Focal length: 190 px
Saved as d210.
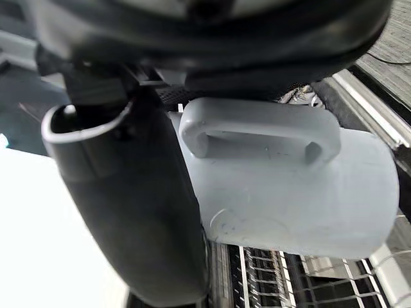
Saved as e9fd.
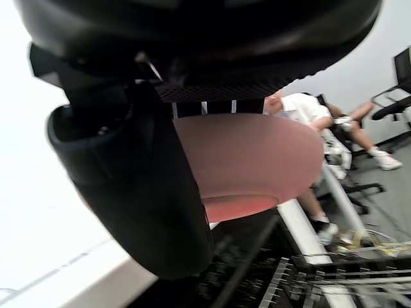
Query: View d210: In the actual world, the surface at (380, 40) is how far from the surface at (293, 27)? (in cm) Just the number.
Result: 110.6
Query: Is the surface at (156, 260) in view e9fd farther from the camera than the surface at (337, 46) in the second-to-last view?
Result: yes
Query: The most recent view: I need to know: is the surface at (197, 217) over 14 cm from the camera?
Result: no
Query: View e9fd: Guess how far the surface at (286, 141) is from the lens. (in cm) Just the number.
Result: 8.9
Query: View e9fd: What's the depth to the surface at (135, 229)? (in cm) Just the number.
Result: 6.5
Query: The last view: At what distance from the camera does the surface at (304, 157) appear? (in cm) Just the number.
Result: 9.4
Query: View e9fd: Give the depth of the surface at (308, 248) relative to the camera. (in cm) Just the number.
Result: 56.1
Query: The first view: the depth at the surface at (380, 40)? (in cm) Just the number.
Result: 77.2
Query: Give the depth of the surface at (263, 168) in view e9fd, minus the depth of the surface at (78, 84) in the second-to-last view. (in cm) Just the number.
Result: 3.9
